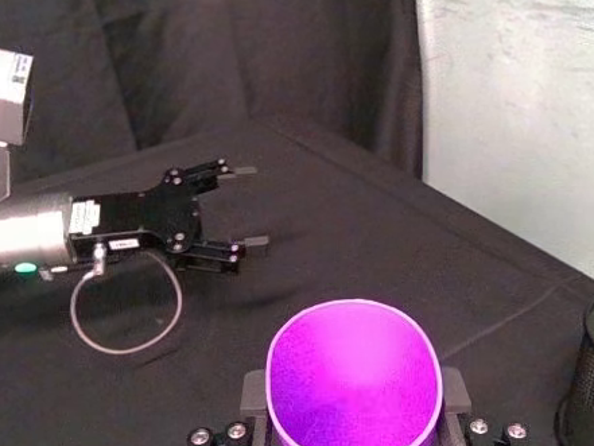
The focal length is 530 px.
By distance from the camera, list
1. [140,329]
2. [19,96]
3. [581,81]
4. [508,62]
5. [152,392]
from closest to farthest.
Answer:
[19,96] < [152,392] < [140,329] < [581,81] < [508,62]

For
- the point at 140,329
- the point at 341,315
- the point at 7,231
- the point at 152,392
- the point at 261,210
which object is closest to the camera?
the point at 341,315

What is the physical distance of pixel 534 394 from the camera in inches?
14.93

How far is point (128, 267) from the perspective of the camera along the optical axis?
0.566 meters

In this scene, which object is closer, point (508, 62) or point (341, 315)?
point (341, 315)

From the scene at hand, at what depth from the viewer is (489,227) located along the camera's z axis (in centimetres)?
56.3

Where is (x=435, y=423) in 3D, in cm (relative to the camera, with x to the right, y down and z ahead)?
(3.8, 5.5, 14.3)

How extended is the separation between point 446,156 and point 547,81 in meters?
0.301

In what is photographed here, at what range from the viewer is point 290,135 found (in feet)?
2.738

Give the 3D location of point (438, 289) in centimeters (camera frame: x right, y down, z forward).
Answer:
(13.2, 6.1, 49.0)

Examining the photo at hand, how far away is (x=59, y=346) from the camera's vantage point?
474 mm

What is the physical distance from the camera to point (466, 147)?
3.243 feet

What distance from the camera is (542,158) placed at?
2.725ft

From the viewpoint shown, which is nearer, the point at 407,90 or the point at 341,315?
the point at 341,315

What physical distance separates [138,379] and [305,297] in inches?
6.36

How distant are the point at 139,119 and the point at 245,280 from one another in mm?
422

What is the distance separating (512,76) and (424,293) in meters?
0.509

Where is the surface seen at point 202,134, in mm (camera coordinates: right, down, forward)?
(-154, -146, 876)

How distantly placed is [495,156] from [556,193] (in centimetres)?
13.8

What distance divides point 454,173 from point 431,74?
197mm

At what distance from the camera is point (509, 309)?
17.89 inches

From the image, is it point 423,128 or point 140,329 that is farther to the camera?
point 423,128

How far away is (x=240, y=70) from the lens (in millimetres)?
870
